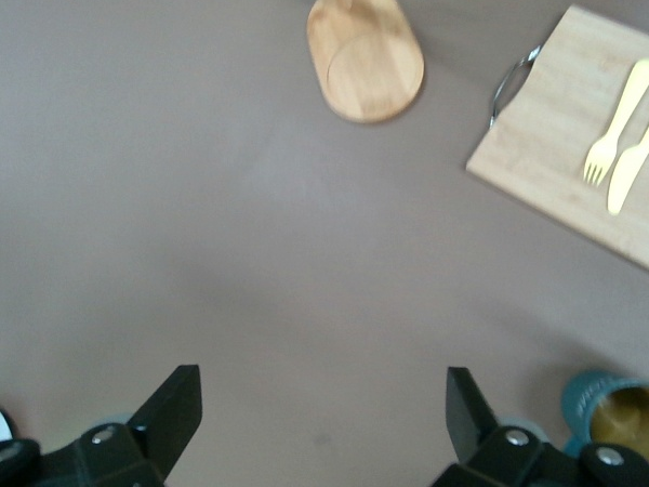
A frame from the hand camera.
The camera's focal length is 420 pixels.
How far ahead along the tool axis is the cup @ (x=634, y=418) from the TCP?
8.6 inches
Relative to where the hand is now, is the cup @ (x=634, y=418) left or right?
right
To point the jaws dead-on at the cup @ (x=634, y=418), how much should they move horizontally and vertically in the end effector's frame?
right by 11.0 inches and down by 5.3 inches
